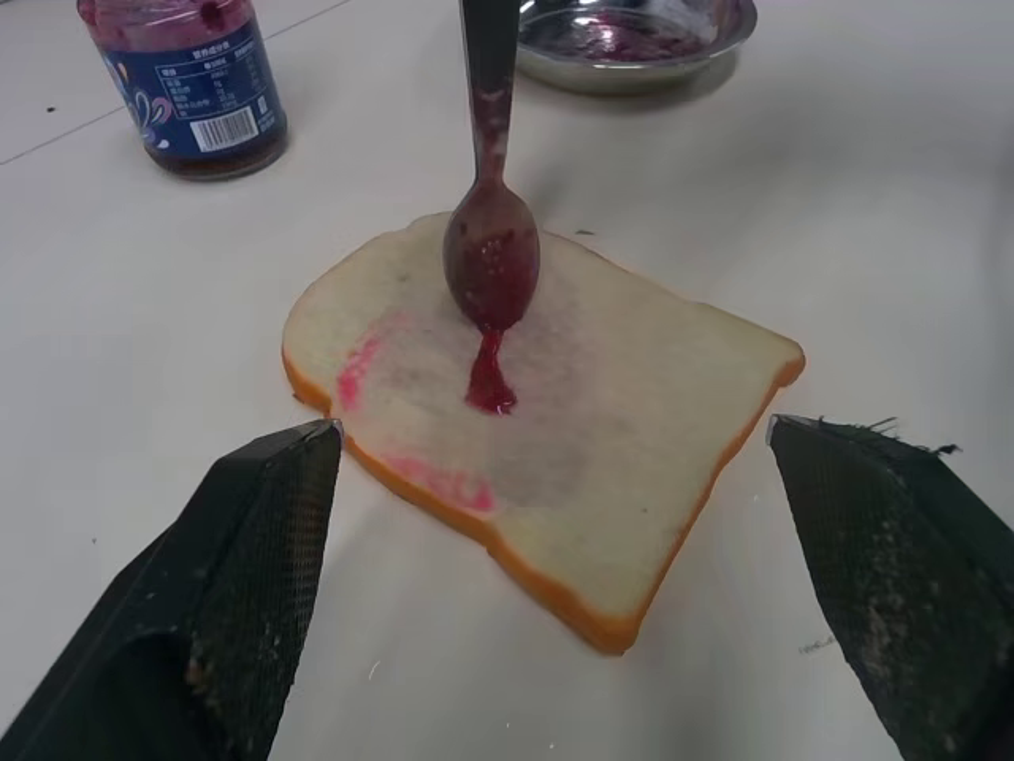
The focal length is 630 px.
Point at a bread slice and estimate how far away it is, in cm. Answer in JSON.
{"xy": [634, 458], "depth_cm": 15.7}
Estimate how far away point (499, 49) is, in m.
0.116
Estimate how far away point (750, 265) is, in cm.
21.8
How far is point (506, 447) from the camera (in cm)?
15.8
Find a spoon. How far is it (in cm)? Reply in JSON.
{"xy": [488, 192], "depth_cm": 15.2}
